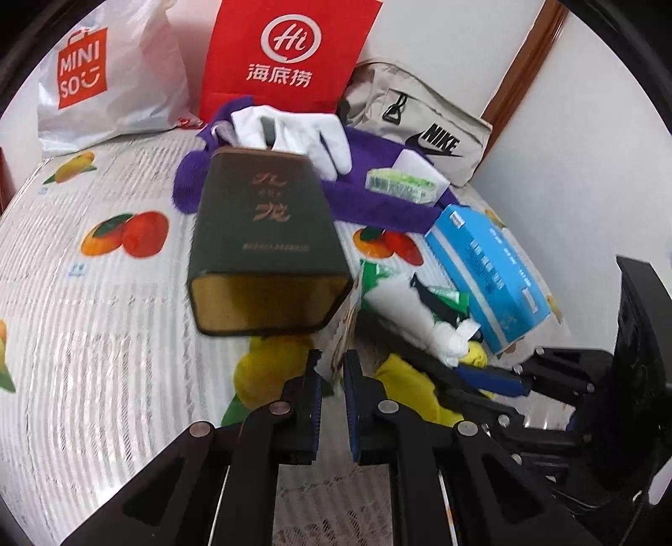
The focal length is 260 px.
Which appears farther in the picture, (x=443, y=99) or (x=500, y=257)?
(x=443, y=99)

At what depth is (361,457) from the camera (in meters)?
0.066

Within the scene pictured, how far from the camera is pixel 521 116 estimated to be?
458 mm

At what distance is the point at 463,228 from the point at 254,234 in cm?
21.4

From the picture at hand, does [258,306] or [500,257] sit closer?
[258,306]

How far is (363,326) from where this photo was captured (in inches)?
6.96

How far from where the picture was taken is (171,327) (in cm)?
13.4

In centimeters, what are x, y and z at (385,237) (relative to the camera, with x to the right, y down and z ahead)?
(5.6, -5.6, 26.0)

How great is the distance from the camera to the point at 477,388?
15.1 centimetres

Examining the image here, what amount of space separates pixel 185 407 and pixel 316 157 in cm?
23.6

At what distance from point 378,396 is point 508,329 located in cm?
18.8

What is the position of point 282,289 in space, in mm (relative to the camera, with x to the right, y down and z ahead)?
(-23, -1, 118)

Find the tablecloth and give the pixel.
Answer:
[104, 336]

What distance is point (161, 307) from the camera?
137 mm

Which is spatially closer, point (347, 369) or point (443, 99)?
point (347, 369)

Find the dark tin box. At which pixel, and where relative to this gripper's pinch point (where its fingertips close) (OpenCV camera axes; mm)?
(263,234), offset (-32, -61, -15)

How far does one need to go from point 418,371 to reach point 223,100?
422mm

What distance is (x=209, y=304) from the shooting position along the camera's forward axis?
4.49 inches

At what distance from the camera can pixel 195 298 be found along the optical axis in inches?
4.24
